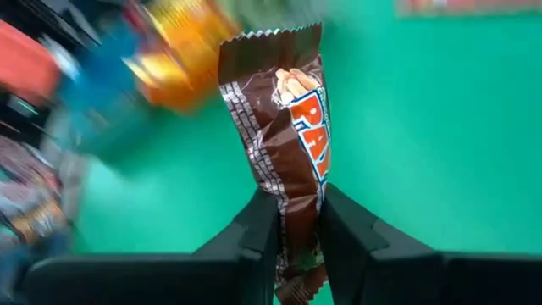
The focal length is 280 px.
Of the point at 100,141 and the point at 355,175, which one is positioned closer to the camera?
the point at 355,175

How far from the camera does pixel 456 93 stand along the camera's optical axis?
0.725 ft

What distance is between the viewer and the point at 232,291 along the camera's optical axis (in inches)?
1.36

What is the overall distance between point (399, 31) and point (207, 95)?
0.249 metres

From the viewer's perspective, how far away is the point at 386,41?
28.1 cm

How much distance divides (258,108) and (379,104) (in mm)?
199

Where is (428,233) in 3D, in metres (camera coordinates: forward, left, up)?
(0.185, -0.108, -0.056)

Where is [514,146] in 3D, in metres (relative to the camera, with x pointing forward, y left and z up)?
(0.186, -0.167, 0.003)

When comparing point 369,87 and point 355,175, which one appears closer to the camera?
point 355,175

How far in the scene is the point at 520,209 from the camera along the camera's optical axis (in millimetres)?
169

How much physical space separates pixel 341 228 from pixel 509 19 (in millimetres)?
274

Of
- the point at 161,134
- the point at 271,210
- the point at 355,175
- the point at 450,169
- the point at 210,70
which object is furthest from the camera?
the point at 161,134

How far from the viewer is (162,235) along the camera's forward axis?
299 mm

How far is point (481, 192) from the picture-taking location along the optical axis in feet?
0.597

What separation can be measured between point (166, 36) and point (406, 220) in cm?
31.8

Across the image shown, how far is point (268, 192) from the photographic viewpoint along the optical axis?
0.091 meters

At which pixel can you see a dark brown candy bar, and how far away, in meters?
[281, 111], 0.082 meters

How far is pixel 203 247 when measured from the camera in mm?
61
